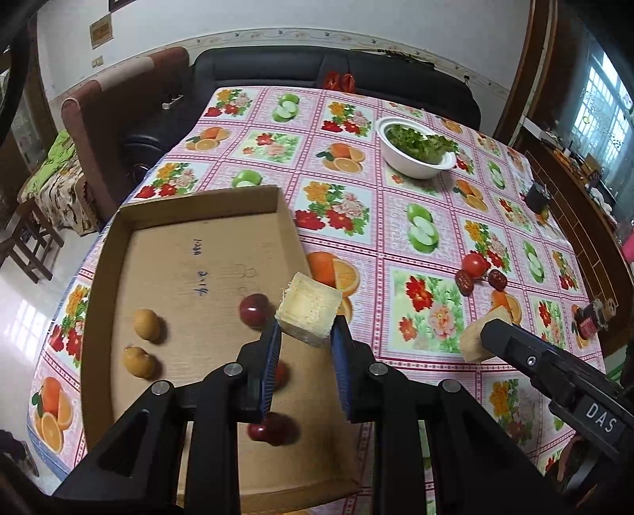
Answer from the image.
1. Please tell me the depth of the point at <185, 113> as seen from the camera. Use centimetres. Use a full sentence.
The depth of the point at <185, 113> is 109.2 centimetres.
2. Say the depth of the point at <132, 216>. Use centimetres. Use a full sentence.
The point at <132, 216> lies at roughly 23.9 centimetres from the camera.
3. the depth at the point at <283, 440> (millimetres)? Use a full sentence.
The point at <283, 440> is at a depth of 141 millimetres.
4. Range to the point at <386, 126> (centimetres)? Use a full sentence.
Relative to the camera, the point at <386, 126> sits at a depth of 36.0 centimetres.
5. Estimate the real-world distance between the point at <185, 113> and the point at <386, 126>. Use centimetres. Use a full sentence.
Taking depth into account, the point at <185, 113> and the point at <386, 126> are 125.7 centimetres apart.
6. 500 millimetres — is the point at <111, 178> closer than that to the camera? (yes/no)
No
